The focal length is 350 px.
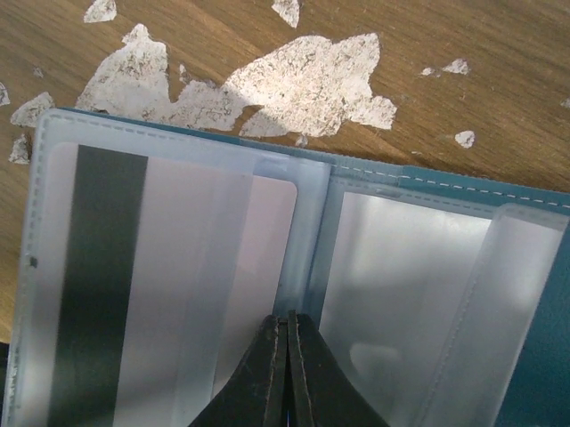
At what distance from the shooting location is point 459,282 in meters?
0.079

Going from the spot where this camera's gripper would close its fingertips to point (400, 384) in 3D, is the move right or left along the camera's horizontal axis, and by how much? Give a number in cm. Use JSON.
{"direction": "right", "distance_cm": 2.7}

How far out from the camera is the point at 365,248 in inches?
3.38

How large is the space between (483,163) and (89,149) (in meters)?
0.090

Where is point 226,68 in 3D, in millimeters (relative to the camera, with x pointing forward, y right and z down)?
(98, -17, -41)

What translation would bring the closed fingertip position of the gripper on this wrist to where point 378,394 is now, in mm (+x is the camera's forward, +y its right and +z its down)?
(-9, 23, 12)

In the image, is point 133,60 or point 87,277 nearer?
point 87,277

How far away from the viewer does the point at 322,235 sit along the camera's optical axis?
0.295 ft

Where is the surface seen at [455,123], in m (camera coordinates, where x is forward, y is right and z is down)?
(0.088, 0.043, -0.023)

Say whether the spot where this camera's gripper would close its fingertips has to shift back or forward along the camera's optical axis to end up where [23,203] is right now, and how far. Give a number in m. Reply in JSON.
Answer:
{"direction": "forward", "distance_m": 0.018}

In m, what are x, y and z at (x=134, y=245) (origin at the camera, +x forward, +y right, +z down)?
(0.074, -0.032, 0.006)

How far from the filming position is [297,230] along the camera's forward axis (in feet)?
0.294

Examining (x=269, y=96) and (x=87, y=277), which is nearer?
(x=87, y=277)

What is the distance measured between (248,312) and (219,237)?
2.1 centimetres

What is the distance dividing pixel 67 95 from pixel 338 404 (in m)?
0.115

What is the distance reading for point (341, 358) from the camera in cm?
8.9

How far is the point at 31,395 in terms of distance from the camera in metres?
0.071

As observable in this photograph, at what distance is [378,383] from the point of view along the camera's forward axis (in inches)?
3.39

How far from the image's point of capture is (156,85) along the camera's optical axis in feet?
0.335

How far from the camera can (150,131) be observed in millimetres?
72

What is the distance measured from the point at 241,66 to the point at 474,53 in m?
0.060

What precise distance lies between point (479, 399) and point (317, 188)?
0.062m

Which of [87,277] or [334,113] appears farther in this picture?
[334,113]

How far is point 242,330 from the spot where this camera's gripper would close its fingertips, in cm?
1.4

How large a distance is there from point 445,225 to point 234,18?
0.259 ft
